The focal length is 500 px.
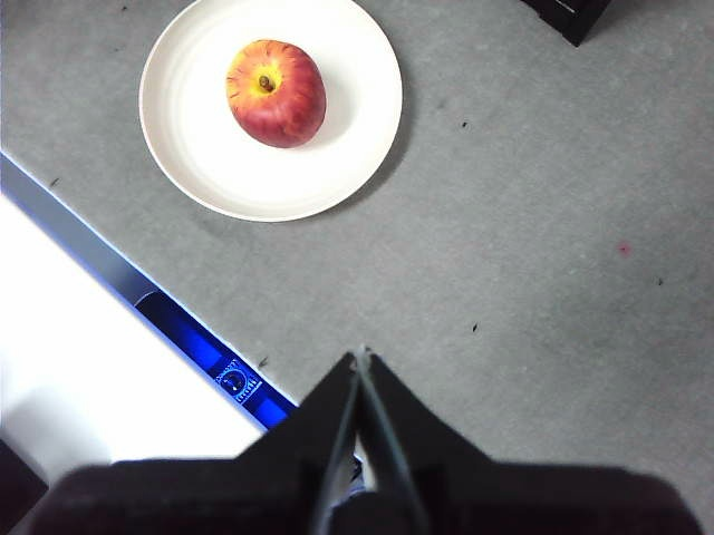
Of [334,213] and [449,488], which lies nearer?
[449,488]

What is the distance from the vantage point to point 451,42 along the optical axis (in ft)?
1.386

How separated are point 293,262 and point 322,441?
0.312m

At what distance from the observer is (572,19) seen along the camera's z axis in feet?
1.328

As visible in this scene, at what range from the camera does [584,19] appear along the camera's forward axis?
1.307 feet

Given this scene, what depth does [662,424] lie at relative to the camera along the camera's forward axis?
373 millimetres

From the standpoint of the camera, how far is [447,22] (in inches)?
16.75

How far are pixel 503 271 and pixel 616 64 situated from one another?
0.201m

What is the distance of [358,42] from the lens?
0.410m

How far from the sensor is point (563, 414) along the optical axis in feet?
1.225

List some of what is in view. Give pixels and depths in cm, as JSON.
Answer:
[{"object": "plate", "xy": [272, 105], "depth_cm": 34.5}]

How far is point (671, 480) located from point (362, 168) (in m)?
0.324

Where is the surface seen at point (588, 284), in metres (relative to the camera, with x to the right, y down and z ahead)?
(0.171, 0.014, 0.389)

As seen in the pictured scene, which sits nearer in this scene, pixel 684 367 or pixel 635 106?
pixel 684 367

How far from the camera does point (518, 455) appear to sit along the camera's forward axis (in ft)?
1.209

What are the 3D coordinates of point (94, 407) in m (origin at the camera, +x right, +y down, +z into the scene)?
(-0.196, 0.102, 0.364)

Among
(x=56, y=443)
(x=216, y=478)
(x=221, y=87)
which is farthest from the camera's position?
(x=221, y=87)

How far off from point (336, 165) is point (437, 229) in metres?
0.095
